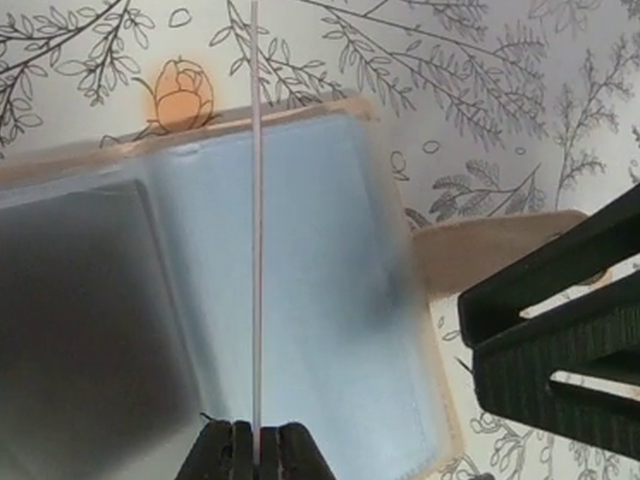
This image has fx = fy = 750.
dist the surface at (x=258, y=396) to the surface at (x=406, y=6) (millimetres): 130
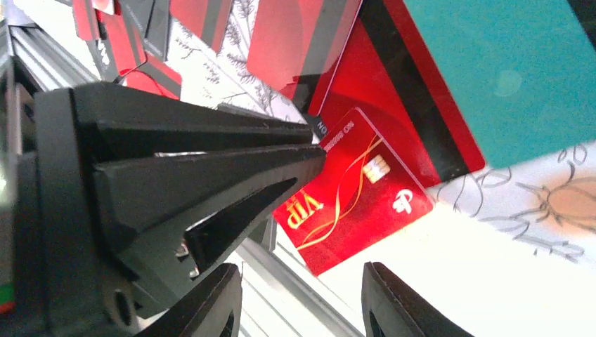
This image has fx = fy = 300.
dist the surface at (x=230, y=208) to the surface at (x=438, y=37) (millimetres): 99
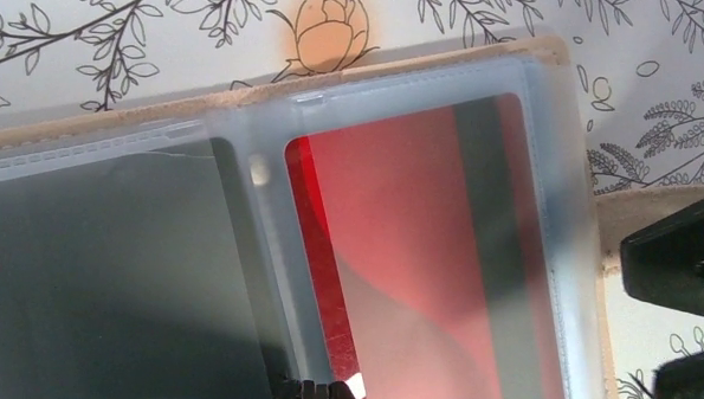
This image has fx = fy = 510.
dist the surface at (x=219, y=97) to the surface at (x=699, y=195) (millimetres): 134
